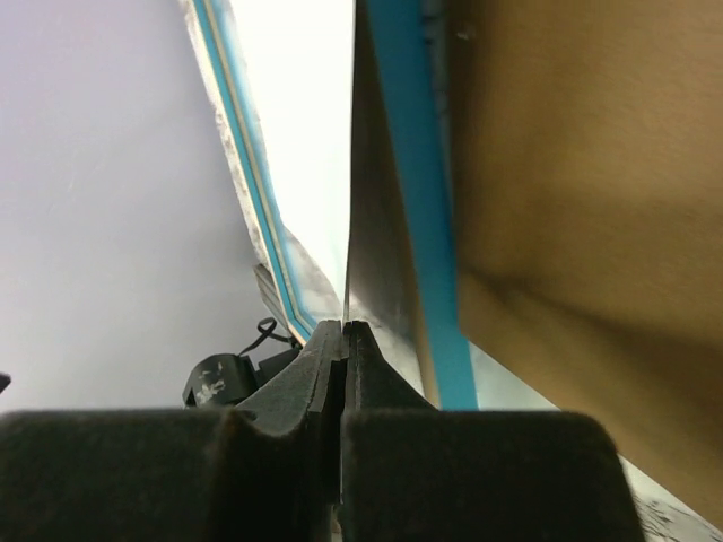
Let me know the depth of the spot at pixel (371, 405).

8 centimetres

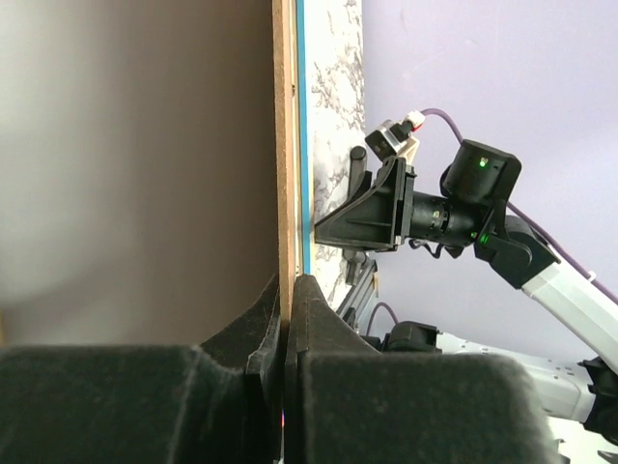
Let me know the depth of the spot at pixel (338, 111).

57 centimetres

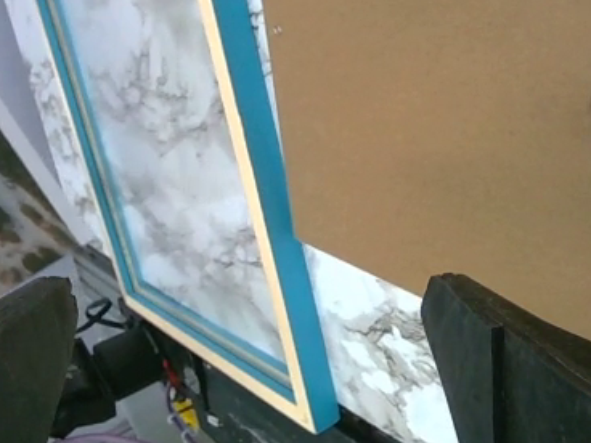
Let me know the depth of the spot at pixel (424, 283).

28 centimetres

